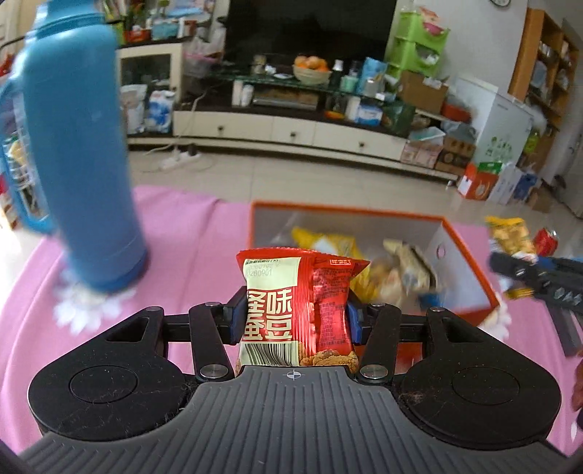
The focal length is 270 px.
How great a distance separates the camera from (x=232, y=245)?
0.397m

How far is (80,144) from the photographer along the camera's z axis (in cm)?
19.2

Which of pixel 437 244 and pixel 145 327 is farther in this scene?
pixel 437 244

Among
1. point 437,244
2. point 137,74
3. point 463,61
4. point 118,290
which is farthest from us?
point 463,61

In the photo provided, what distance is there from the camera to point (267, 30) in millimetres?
1282

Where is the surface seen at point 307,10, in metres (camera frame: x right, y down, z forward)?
(0.060, -1.264, 1.202)

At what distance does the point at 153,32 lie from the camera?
1064 mm

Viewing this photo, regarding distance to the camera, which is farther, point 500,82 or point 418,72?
point 500,82

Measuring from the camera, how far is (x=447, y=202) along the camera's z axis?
152.3cm

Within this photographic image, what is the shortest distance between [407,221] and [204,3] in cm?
197.5

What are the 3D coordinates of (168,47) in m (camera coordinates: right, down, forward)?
(-0.709, -0.996, 1.123)

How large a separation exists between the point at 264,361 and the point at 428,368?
0.249ft

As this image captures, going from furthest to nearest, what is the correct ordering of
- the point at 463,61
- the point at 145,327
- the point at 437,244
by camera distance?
the point at 463,61, the point at 437,244, the point at 145,327

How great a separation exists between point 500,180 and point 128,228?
2.150 meters

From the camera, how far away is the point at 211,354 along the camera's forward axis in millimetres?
68

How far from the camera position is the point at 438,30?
50.38 inches

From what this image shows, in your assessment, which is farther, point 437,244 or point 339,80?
point 339,80

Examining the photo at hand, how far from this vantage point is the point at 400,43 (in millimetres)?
1447

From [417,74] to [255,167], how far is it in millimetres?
1133

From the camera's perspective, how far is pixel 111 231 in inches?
10.22

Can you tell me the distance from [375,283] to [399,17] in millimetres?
2016

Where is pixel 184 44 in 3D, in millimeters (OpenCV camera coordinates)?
(-628, -1031, 1167)

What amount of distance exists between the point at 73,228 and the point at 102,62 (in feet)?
0.584
